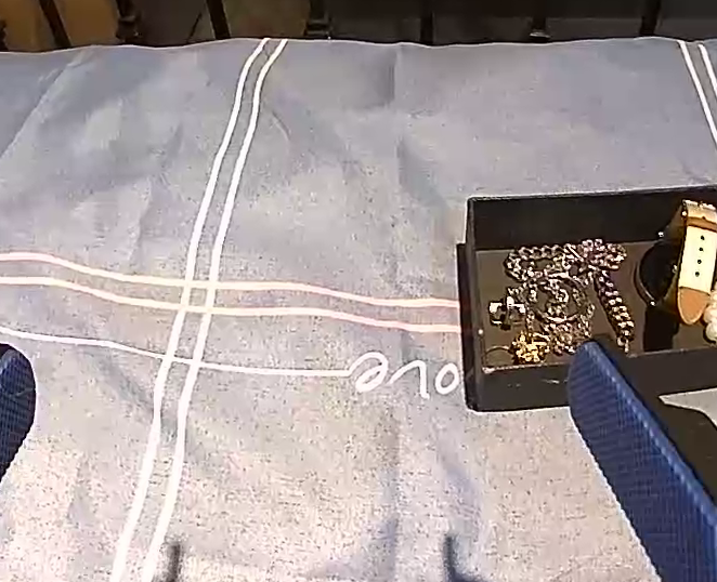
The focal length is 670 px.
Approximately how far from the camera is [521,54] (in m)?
0.42

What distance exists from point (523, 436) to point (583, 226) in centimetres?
11.5

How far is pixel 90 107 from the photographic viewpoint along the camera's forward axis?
1.372 feet

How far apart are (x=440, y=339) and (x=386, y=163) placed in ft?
0.37

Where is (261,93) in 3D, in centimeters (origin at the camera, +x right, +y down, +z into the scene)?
(-6.3, -12.7, 41.4)

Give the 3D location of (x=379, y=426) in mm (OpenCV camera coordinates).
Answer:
(10, 62, 296)

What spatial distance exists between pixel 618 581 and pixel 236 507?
0.17 meters

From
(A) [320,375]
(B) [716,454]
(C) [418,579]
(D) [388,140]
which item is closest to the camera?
(B) [716,454]

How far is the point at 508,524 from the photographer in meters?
0.27

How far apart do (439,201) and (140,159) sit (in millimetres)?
183

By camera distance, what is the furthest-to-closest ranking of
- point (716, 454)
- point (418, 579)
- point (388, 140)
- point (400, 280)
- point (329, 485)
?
point (388, 140) → point (400, 280) → point (329, 485) → point (418, 579) → point (716, 454)

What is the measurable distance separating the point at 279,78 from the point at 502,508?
0.986ft

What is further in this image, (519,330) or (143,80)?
(143,80)

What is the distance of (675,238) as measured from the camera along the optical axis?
1.037ft

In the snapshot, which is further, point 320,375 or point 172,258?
point 172,258

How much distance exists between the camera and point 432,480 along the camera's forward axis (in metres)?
0.28

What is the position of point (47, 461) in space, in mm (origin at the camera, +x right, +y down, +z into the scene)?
(-142, 86, 283)

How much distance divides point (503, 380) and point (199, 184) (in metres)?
0.21

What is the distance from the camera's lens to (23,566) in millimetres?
252

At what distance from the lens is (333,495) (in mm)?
279

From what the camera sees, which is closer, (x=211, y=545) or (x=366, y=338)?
(x=211, y=545)

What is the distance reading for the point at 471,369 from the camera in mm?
293

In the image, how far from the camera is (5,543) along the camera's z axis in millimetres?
258
